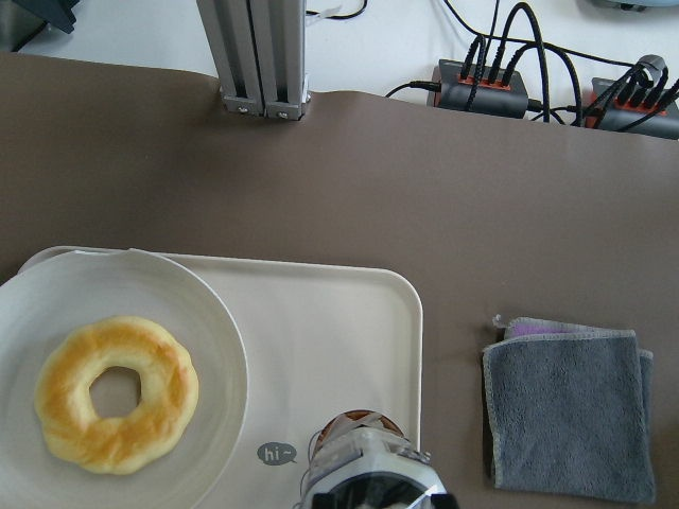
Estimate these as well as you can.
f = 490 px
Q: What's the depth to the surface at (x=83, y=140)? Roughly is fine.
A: 40 cm
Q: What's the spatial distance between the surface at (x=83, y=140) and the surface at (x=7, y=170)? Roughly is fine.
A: 6 cm
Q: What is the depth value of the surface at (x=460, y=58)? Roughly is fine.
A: 56 cm
